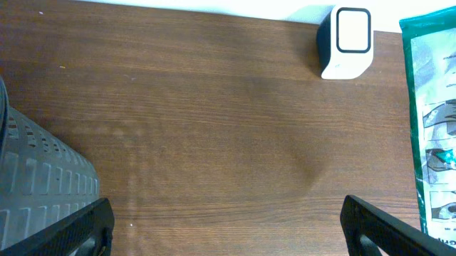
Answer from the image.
**Question:** How far should the hand move laterally to line up with the grey basket near column 50, row 181 in centimetres?
**Answer:** Left: 15.7 centimetres.

**Question:** How much distance separates the camera from the grey basket near column 50, row 181 in centimetres?
**Answer:** About 20.3 centimetres.

